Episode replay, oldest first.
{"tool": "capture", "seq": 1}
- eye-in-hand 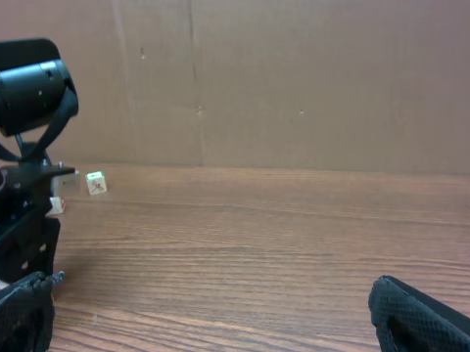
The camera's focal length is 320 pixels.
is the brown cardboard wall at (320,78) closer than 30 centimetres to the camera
no
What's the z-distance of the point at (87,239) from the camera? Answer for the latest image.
about 43.4 centimetres
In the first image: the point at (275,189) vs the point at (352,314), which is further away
the point at (275,189)
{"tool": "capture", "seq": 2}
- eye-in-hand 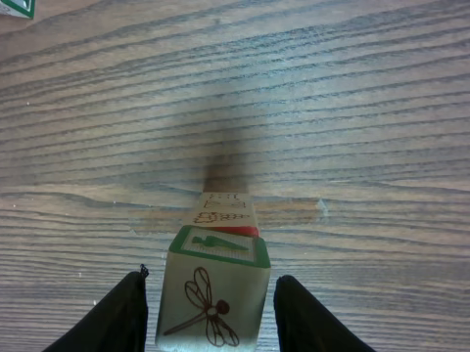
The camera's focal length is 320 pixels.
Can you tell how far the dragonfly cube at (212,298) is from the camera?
about 8.3 centimetres
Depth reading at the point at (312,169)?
about 20.5 centimetres
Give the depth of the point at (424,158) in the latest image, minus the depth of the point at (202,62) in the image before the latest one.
-37.0 centimetres
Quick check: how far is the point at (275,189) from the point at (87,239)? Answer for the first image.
about 31.0 centimetres
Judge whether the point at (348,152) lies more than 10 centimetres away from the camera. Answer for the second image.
yes
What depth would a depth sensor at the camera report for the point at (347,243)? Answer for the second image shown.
about 21.2 centimetres
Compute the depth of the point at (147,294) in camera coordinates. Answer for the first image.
about 34.1 centimetres
